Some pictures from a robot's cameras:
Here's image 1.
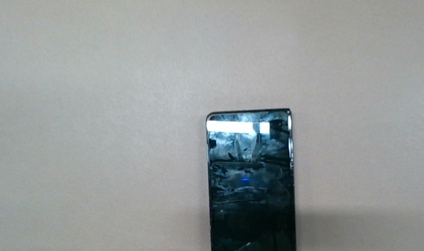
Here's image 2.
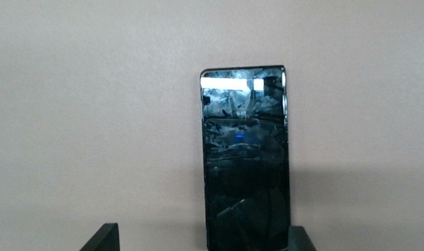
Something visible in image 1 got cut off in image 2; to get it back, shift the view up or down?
up
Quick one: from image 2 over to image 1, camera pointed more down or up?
up
